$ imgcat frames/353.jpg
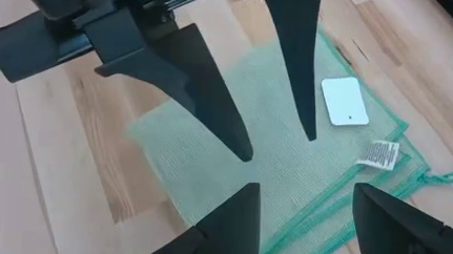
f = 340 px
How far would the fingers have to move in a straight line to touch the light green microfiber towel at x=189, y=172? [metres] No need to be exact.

Around 0.20 m to the light green microfiber towel at x=189, y=172.

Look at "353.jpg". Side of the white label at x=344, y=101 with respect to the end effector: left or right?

I'm going with right.

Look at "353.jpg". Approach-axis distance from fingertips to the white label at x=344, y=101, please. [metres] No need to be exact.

Close to 0.23 m.

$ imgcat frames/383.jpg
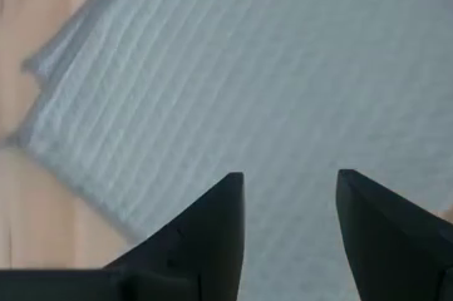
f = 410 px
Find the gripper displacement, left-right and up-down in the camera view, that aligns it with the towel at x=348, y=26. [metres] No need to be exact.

Correction is 0.03 m right and 0.03 m up.

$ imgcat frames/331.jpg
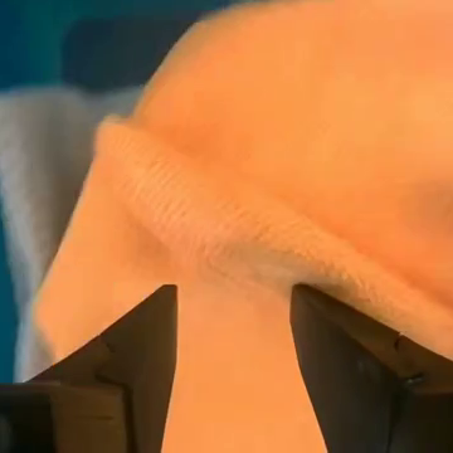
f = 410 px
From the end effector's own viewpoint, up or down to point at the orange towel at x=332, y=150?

That's a move up.

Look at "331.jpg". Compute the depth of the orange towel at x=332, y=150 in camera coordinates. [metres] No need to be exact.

I'd say 0.10 m.

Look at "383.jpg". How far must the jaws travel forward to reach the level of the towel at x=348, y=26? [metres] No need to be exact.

0.08 m.

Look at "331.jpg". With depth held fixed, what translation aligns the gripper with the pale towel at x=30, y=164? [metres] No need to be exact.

Jog 0.07 m left and 0.03 m up.

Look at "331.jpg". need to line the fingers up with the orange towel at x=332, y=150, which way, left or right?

The orange towel at x=332, y=150? right.

